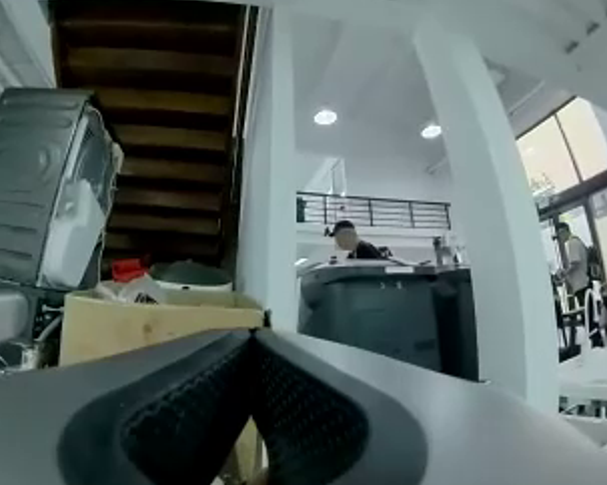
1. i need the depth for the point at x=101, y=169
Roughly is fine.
119 cm from the camera.
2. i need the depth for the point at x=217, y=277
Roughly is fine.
164 cm from the camera.
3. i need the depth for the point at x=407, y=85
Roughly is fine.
522 cm from the camera.
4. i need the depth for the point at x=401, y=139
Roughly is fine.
684 cm from the camera.
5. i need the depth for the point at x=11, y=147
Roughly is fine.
82 cm from the camera.
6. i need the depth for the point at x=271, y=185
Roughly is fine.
105 cm from the camera.
